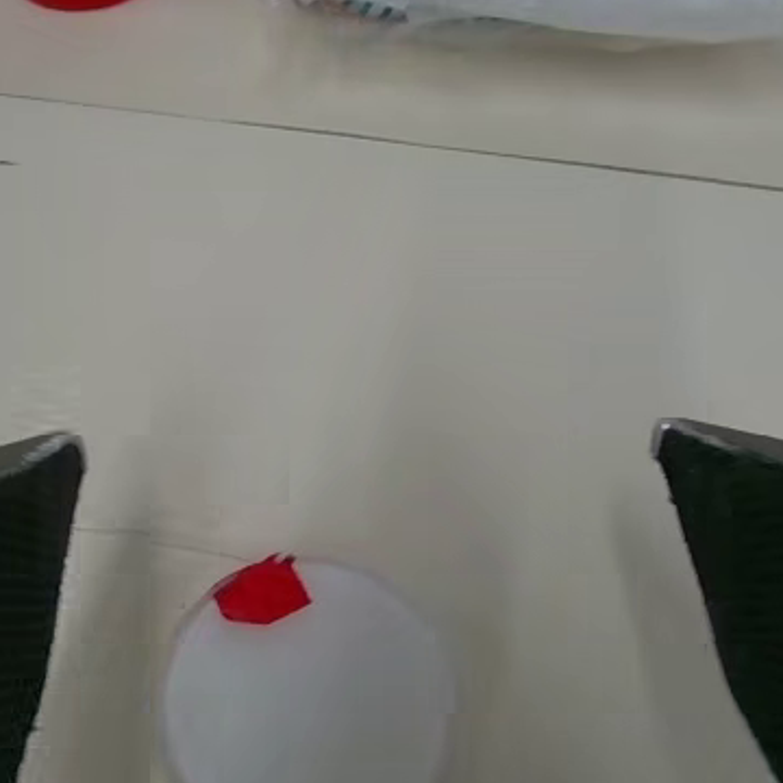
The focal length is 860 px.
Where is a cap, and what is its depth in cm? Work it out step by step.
Location: (305, 707)
Edges: (162, 685), (446, 757)
Size in pixels = sqrt((446 - 162)^2 + (757 - 685)^2) = 293 px
Real size: about 3.7 cm
Depth = focal length * real size / size in pixels = 860 * 3.7 / 293 = 10.9 cm
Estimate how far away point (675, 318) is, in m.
0.16
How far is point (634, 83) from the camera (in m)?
0.20
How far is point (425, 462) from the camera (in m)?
0.14
